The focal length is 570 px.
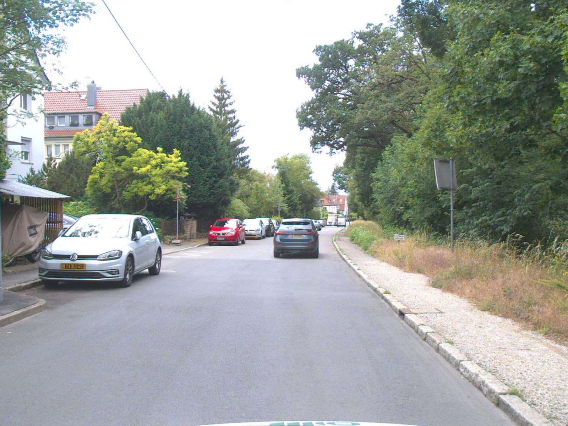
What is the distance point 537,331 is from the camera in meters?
7.34

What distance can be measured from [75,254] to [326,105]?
42148 millimetres

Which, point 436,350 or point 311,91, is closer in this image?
point 436,350

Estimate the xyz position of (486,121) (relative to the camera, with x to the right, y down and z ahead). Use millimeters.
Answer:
(5227, -2239, 14791)

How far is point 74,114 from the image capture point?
51.0 metres

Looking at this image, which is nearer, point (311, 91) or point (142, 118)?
point (142, 118)

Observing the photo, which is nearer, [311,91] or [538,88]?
[538,88]

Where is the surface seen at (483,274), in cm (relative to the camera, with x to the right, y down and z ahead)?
(383, 112, 1099)

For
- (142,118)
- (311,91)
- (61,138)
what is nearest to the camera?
(142,118)

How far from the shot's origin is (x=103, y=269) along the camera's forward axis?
1118cm

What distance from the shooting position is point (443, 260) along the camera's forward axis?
15079 mm

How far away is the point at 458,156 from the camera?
67.6 feet

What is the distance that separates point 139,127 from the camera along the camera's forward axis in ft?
117

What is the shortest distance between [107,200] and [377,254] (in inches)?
651

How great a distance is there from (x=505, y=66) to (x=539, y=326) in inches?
243

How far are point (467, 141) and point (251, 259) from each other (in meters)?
9.21

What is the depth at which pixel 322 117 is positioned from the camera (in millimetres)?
53252

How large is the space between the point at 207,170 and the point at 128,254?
23221 millimetres

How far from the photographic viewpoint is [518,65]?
11.7 meters

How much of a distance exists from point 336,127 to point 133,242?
162 ft

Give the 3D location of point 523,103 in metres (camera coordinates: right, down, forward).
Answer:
(5.30, -2.31, 12.69)

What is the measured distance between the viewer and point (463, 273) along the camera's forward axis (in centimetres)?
1163

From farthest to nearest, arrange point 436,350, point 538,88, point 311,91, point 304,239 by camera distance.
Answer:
point 311,91
point 304,239
point 538,88
point 436,350
